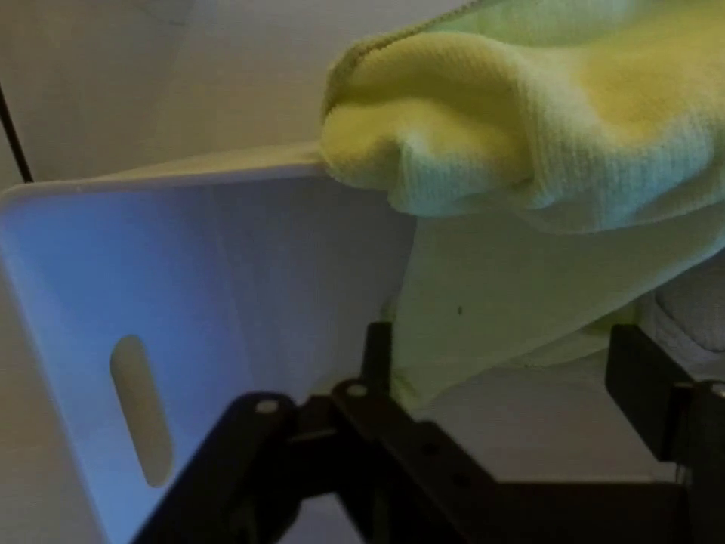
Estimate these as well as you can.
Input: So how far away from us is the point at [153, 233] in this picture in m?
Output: about 0.342 metres
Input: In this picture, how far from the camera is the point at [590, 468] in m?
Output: about 0.398 metres
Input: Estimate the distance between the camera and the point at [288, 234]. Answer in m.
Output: about 0.393 metres
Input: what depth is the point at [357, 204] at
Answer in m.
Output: about 0.371 metres
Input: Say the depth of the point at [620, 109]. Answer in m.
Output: about 0.162 metres
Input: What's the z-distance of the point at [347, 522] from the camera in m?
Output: about 0.418 metres
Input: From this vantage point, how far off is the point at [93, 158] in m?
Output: about 0.421 metres
